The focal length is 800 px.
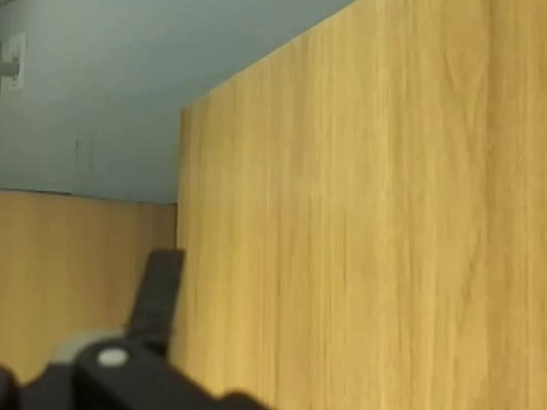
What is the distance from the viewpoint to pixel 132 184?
1165 mm

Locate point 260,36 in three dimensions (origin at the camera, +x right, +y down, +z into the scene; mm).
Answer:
(-16, -210, 988)

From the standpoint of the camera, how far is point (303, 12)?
0.939 m

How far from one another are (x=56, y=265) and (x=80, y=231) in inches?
0.98

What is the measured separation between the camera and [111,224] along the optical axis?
19.23 inches

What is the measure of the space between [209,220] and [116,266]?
0.066m

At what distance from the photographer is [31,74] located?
54.07 inches

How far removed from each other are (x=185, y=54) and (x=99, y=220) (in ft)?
2.110

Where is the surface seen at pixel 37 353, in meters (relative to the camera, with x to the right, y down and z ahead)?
(-0.134, 0.084, 0.453)

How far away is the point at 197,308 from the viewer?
485mm

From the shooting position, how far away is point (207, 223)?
47.9 cm

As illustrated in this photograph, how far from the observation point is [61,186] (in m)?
1.299

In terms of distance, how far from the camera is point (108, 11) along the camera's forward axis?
1216mm

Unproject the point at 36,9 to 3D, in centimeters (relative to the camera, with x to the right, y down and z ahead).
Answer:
(-41.2, -34.1, 136.9)

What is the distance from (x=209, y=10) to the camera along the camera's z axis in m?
1.054
